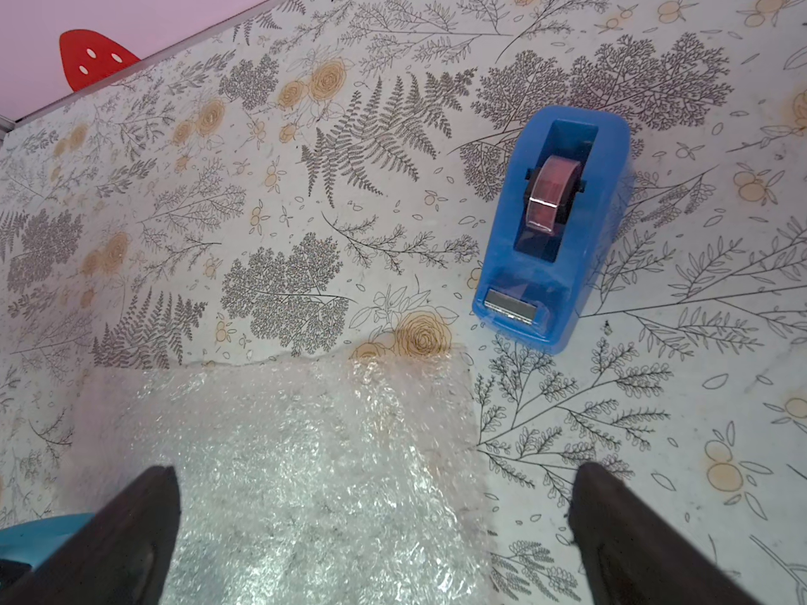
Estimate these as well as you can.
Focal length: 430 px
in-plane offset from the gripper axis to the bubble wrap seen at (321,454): 1.4 inches left, then 6.1 inches down.
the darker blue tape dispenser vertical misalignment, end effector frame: 0.8 inches up.
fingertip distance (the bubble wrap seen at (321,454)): 8.2 inches.
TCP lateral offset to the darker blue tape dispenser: 3.7 inches right.
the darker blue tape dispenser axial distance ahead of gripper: 5.4 inches.
